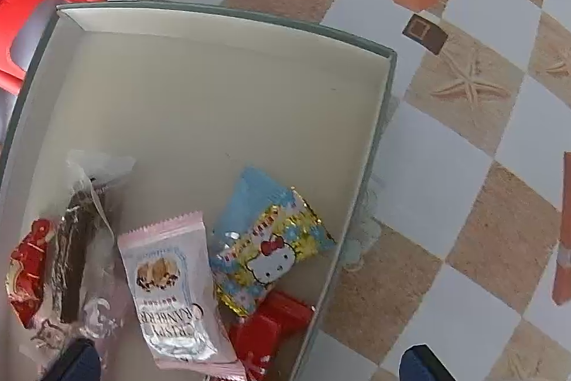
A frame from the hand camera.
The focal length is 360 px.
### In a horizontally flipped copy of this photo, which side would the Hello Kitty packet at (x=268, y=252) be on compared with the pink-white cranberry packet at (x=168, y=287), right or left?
Left

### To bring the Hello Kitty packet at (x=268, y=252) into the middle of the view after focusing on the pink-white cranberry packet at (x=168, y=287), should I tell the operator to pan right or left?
Right

